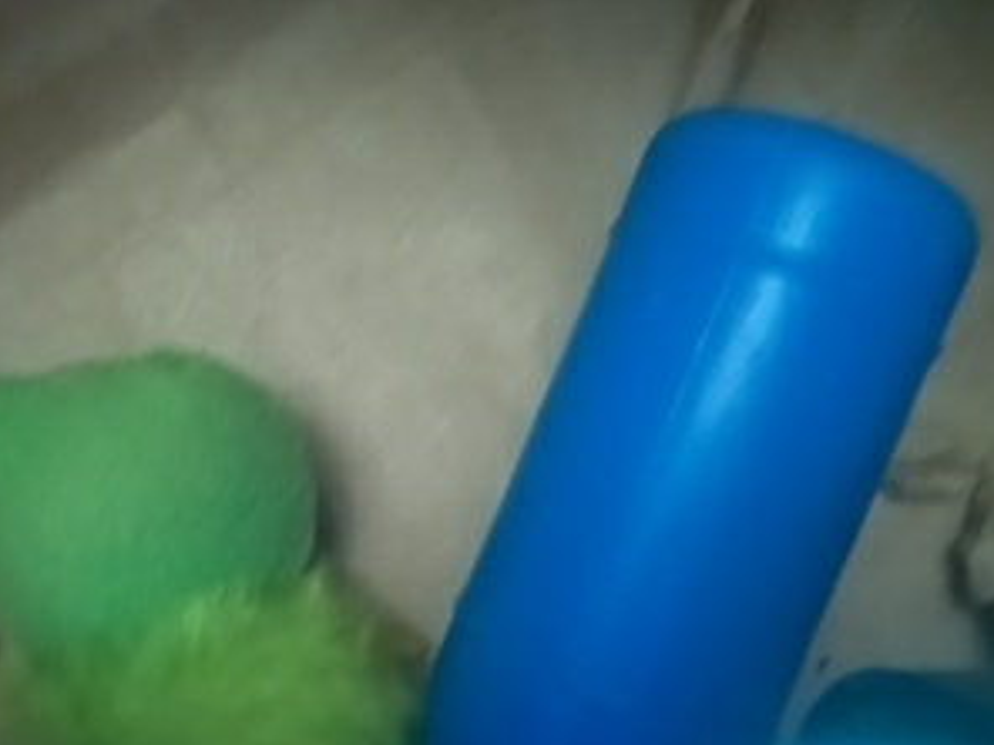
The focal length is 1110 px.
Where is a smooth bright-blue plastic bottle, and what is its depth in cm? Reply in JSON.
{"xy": [787, 263], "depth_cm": 9.6}
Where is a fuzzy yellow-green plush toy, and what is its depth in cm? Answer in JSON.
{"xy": [193, 723], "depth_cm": 9.5}
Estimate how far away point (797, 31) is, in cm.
12.4
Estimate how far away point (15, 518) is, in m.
0.10
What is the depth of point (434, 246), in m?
0.13
